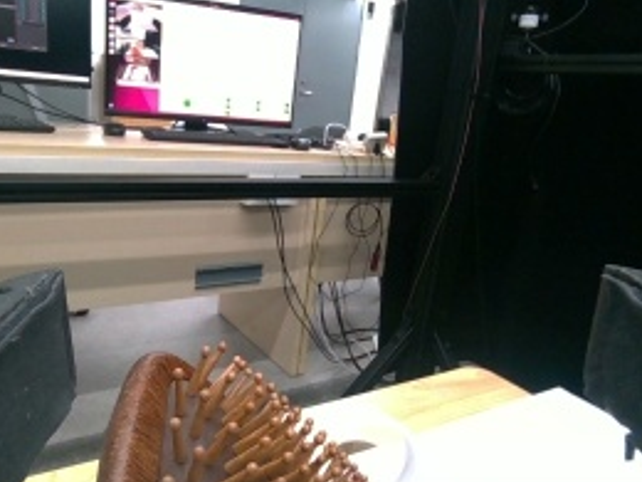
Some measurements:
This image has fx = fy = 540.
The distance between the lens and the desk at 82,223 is 1.242 m.
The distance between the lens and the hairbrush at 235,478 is 0.127 m.
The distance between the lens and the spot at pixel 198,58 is 1.594 m.
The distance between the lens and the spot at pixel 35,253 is 1.201 m.
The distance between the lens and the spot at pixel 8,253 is 1.168 m.
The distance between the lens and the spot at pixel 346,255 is 1.714 m.
